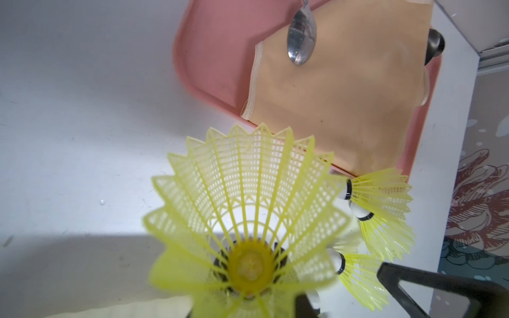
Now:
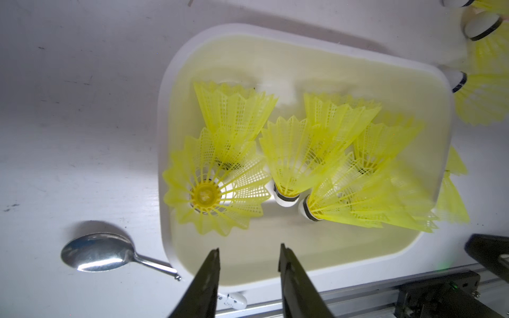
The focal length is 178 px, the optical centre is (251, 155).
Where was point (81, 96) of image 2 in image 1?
out of view
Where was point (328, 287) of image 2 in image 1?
out of view
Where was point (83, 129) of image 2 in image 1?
out of view
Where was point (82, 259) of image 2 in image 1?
out of view
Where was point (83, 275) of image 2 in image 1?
out of view
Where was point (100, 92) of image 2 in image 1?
out of view
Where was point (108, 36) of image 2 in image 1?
out of view
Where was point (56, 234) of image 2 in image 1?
out of view
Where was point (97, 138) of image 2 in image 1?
out of view
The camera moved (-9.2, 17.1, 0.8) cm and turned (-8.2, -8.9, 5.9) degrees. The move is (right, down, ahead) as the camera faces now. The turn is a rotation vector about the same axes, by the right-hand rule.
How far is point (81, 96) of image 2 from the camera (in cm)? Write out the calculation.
In image 1: out of view, so can't triangulate
Depth by eye ≈ 13.5 cm
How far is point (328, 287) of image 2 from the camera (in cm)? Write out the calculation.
In image 1: out of view, so can't triangulate
Depth by eye ≈ 24.3 cm
